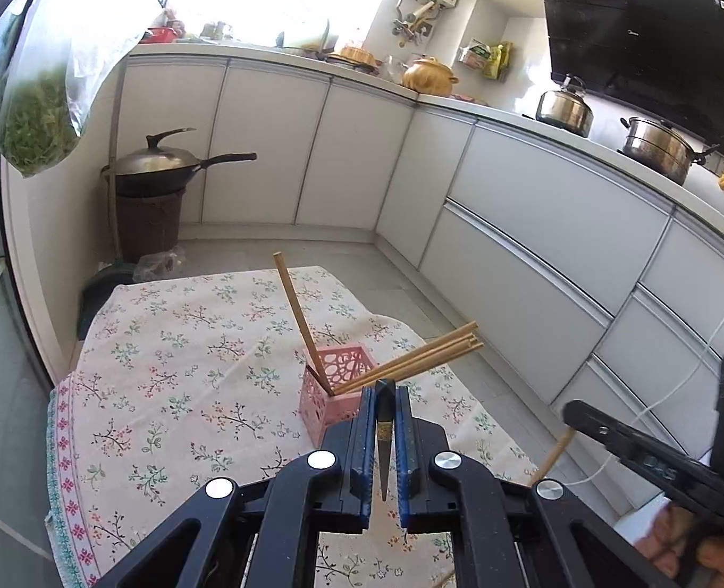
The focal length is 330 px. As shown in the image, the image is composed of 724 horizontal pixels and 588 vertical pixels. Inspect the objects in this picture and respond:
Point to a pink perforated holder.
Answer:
(334, 389)

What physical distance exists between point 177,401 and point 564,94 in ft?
4.621

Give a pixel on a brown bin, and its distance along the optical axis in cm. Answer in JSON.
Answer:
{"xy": [150, 224], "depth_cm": 84.4}

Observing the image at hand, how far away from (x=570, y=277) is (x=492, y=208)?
34.9cm

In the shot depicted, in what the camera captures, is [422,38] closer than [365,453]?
No

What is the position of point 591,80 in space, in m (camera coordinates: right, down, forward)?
(0.988, -0.993, 0.954)

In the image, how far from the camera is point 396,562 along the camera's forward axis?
0.253m

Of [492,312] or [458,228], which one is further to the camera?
[458,228]

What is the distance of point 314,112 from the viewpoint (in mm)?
1127

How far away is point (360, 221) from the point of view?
5.041 ft

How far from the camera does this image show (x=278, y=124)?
3.605 feet

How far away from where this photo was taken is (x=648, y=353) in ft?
1.767

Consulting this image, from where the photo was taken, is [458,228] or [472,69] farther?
[472,69]

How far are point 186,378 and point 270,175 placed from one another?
1.017 meters

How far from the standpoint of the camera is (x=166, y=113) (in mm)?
871

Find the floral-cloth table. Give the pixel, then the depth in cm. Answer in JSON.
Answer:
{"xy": [175, 395], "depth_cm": 36.1}

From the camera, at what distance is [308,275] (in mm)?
680

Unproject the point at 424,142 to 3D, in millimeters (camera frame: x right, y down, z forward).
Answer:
(249, -633, 1240)

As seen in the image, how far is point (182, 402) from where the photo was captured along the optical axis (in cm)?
35.5

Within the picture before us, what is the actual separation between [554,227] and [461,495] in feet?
2.965

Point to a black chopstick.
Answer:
(382, 443)
